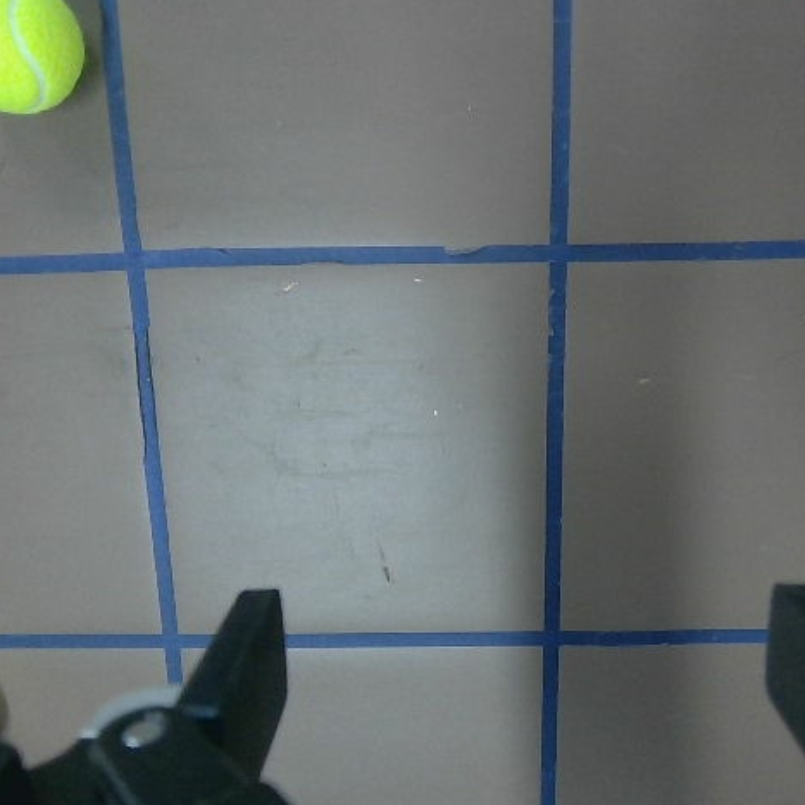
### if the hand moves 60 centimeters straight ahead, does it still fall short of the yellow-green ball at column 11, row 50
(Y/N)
N

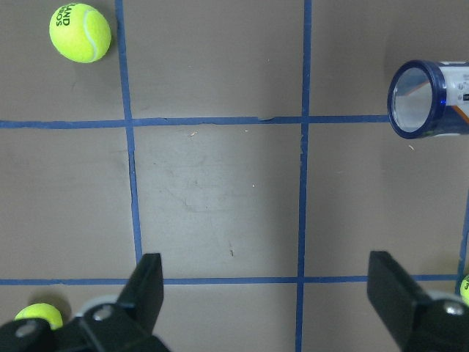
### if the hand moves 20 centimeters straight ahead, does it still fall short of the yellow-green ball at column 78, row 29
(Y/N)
Y

